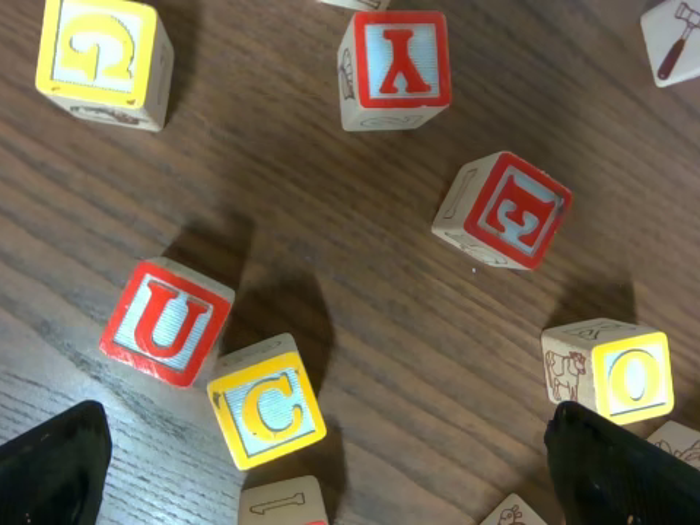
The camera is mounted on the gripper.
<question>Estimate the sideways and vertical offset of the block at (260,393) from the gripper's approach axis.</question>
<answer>left by 19 mm and down by 27 mm</answer>
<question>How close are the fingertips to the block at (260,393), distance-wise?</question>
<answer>53 mm</answer>
